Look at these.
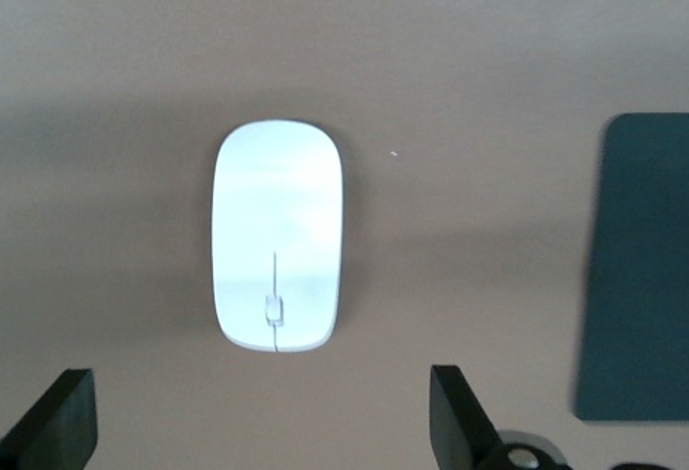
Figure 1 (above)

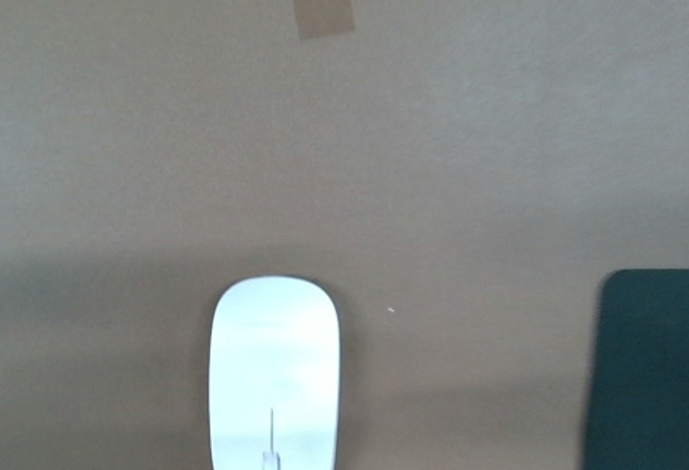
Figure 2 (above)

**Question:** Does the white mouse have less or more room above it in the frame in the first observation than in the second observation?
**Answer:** less

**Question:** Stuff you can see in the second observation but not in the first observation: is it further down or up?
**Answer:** up

